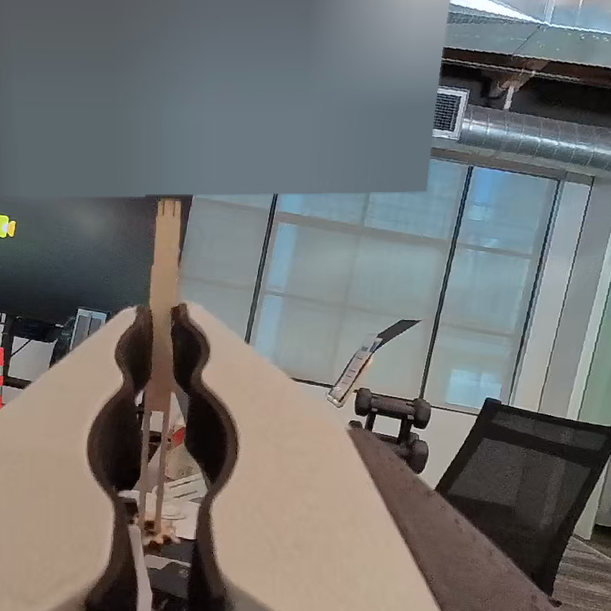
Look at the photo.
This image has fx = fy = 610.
Nearer to camera: pixel 583,264, or pixel 573,70? pixel 573,70
What is the depth value of pixel 605,96? around 515.0 centimeters
What's the camera depth reading for pixel 348,471? around 8.9 centimeters
